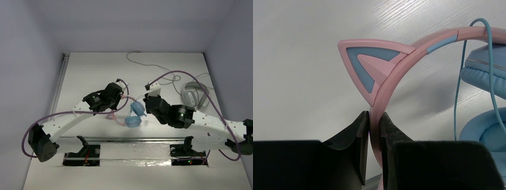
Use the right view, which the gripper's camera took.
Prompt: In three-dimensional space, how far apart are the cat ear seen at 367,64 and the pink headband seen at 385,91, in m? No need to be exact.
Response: 0.02 m

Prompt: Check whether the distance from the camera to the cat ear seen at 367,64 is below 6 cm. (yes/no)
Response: no

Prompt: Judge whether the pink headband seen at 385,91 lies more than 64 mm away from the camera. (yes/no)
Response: yes

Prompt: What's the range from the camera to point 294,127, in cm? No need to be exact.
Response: 33 cm

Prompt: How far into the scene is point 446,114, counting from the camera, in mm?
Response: 290 mm

